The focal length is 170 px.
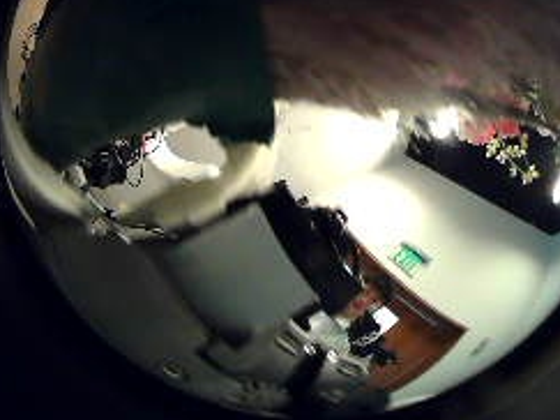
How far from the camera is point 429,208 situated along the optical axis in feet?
5.248

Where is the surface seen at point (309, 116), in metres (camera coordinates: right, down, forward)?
(0.203, -0.631, 1.102)

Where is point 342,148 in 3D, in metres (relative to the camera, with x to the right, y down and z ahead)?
(0.556, -0.509, 1.467)

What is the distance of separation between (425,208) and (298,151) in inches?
59.44

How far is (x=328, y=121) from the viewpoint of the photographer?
118.4 centimetres

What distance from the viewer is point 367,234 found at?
1.609 metres

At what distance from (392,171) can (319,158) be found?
3.855ft

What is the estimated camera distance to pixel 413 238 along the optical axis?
1.484 meters

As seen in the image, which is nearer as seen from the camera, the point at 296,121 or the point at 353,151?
the point at 296,121

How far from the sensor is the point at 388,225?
1.618 m

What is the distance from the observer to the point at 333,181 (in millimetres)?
1754

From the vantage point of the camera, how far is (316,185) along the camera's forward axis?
1704 millimetres

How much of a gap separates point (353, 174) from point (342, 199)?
1.001 feet

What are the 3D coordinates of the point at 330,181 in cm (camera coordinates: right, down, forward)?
(49.5, -26.2, 174.1)

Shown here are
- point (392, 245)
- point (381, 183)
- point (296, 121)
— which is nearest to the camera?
point (296, 121)

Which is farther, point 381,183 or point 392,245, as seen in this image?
point 381,183

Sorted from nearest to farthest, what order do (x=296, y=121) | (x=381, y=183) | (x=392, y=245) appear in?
(x=296, y=121), (x=392, y=245), (x=381, y=183)

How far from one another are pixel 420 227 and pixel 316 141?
134.1cm

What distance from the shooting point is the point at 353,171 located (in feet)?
5.908

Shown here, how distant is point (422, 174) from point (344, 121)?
4.809ft

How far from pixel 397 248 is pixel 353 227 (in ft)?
1.449

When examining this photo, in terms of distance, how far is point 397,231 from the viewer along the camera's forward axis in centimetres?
155.9
